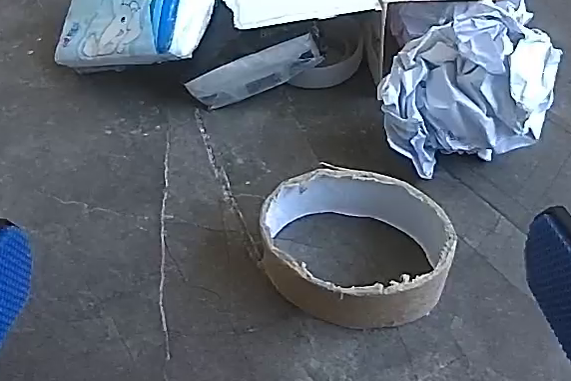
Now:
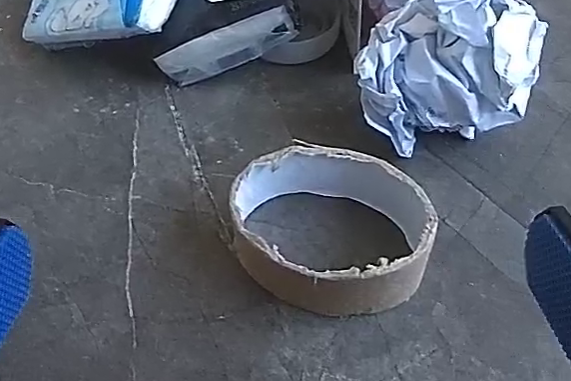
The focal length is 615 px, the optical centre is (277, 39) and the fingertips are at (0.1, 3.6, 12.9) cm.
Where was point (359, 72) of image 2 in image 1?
[383, 98]
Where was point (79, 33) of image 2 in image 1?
[111, 58]
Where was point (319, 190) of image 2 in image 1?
[345, 211]
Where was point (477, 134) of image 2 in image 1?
[494, 156]
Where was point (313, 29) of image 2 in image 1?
[337, 55]
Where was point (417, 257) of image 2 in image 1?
[437, 274]
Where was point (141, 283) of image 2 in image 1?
[173, 298]
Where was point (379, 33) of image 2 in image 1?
[402, 61]
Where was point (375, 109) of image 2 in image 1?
[398, 133]
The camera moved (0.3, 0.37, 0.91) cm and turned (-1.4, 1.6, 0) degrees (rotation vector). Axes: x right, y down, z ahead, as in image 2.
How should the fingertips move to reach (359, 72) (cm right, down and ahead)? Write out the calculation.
Same point in image 1: (383, 98)
Lens distortion: small
With the camera's turn undone = (383, 98) rotated by (1.4, -1.6, 0) degrees = (365, 83)
Parallax in y = 83 − 72 = 11 px
Pixels from centre = 83 − 39 = 44 px
Depth = (focal length × move down − pixels from centre × move ahead) ÷ parallax = (615 × 0.37 − 44 × 0.91) ÷ 11 = (227.55 − 40.04) ÷ 11 = 187.51 ÷ 11 = 17.0 cm
Right of the camera = (x − centre x) × depth ÷ focal length = (359 − 277) × 17.0 ÷ 615 = 2.3 cm
Down from the camera = (y − centre y) × depth ÷ focal length = (72 − 39) × 17.0 ÷ 615 = 0.9 cm
From the fingertips = (right, down, depth) − fingertips = (2.3, 0.9, 17.0) − (0.1, 3.6, 12.9) = (2.2, -2.7, 4.1) cm
Between the fingers? no
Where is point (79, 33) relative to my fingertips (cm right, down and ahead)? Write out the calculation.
Same point in image 1: (111, 58)
Lens distortion: too large to triangulate
Estimated depth ≈ 21.8 cm
Right of the camera ≈ -7.3 cm
Down from the camera ≈ -0.2 cm
From the fingertips = (right, down, depth) − fingertips = (-7.3, -0.2, 21.8) − (0.1, 3.6, 12.9) = (-7.4, -3.8, 8.9) cm
Between the fingers? no
